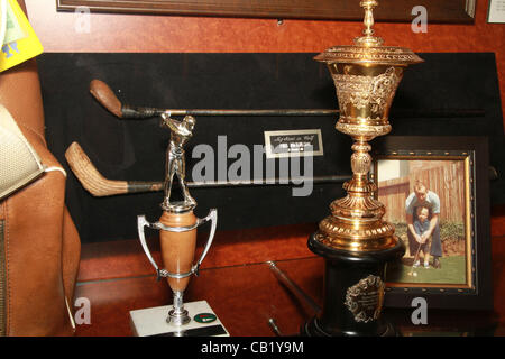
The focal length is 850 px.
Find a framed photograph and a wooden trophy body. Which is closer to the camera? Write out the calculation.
Framed photograph: pixel (437, 220), depth ≈ 147.4 cm
Wooden trophy body: pixel (178, 257), depth ≈ 130.5 cm
Compare the depths: 130.5 < 147.4
Closer: wooden trophy body
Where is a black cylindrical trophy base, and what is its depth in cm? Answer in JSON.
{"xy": [352, 292], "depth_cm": 129.8}
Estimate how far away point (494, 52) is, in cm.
174.2
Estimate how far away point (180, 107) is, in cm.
152.0
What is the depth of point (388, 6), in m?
1.64
